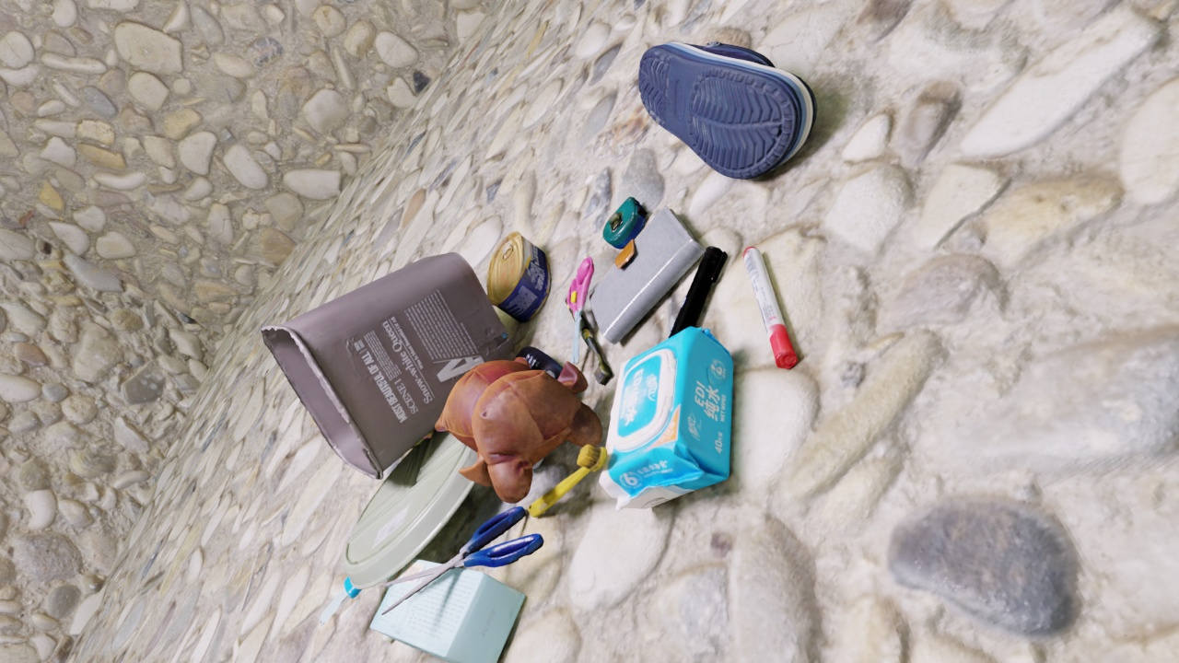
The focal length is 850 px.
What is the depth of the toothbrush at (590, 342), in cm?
89.5
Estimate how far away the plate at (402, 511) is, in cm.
91.8
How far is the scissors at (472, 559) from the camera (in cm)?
74.7
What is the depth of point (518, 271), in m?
1.064
